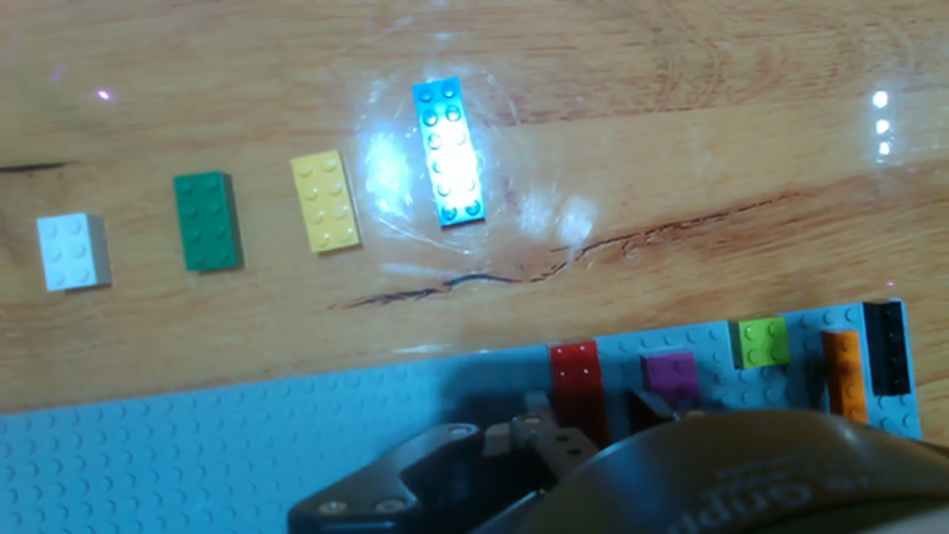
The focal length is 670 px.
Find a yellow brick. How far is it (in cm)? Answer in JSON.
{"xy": [321, 187], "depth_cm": 22.5}
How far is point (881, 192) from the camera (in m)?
0.241
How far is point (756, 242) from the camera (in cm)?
24.0
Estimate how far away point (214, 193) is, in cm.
22.4
